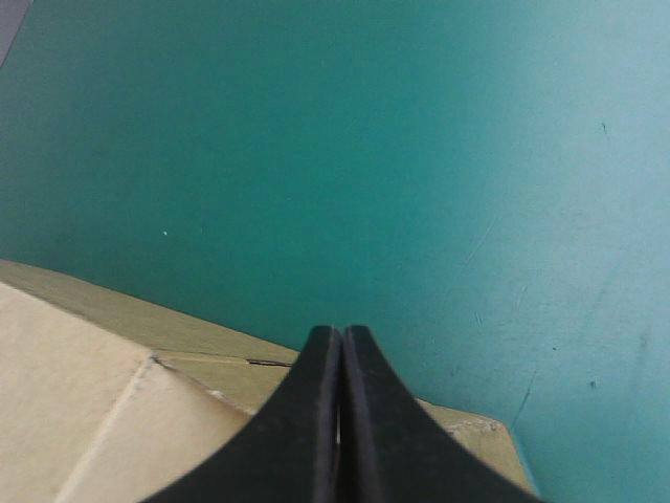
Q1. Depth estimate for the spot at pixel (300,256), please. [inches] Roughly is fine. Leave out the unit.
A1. 17

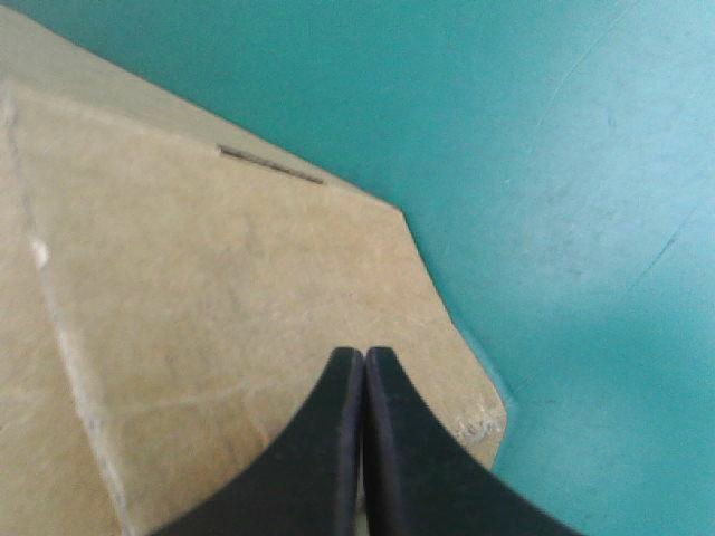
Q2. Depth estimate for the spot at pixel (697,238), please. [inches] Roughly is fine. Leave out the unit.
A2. 8

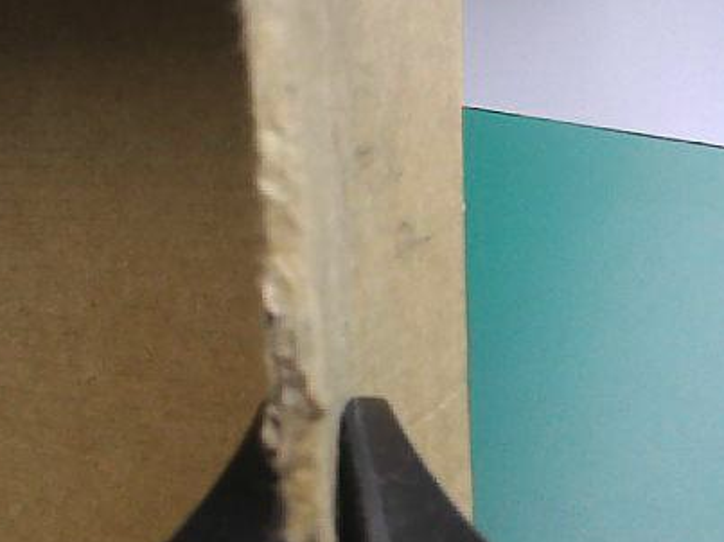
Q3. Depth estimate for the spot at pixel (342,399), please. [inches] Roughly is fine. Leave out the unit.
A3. 4

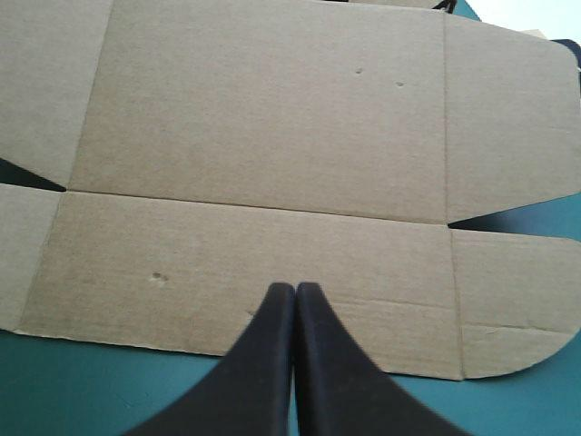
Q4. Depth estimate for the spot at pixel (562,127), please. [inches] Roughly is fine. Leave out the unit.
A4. 14

